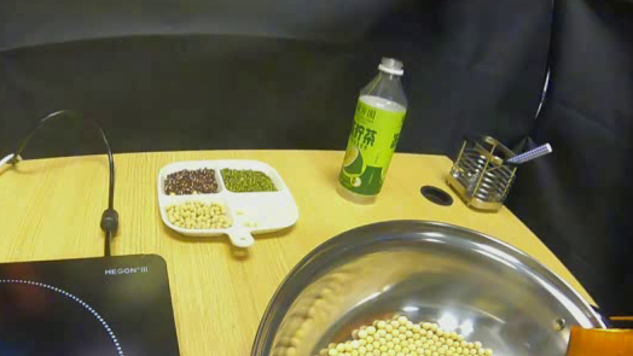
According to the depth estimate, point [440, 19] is 68.0 cm from the camera.
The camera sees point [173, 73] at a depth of 57.3 cm.
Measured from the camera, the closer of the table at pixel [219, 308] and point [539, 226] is the table at pixel [219, 308].
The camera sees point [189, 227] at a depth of 34.8 cm.
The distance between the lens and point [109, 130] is 56.5 cm.
